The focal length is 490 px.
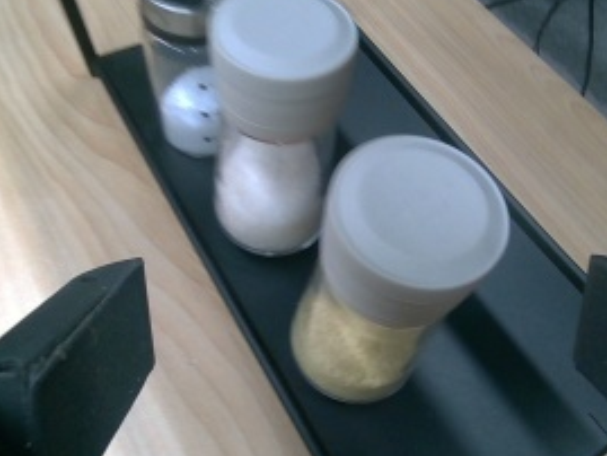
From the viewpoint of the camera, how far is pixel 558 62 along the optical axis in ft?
4.79

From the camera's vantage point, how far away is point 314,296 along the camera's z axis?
8.74 inches

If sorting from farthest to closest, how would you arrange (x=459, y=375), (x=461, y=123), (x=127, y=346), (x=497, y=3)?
(x=497, y=3) → (x=461, y=123) → (x=459, y=375) → (x=127, y=346)

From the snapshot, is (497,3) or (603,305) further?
(497,3)

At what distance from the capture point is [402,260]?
14.6 centimetres

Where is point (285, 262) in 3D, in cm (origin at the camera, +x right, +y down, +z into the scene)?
(-1.1, 2.2, 30.1)

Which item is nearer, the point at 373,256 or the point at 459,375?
the point at 373,256

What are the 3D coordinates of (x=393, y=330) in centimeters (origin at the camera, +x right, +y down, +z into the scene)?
(3.4, 3.9, 18.4)

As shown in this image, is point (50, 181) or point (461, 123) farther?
point (461, 123)

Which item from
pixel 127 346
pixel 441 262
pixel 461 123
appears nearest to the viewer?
pixel 127 346

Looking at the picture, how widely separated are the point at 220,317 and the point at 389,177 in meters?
0.17

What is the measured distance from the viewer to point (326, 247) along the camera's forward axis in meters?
0.17

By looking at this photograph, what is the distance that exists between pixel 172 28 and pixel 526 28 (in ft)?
5.16

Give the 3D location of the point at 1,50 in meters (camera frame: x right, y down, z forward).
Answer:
(-0.232, -0.136, 0.387)

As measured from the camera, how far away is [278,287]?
293 millimetres

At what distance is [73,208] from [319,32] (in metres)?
0.21

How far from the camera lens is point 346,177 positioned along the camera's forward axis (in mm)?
158

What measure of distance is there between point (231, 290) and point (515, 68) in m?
0.32

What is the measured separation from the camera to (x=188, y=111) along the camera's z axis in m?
0.30

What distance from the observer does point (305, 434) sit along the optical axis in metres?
0.25

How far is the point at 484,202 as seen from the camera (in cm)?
15.7

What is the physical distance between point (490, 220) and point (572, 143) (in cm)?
28.4

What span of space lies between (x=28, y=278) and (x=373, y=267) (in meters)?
0.23
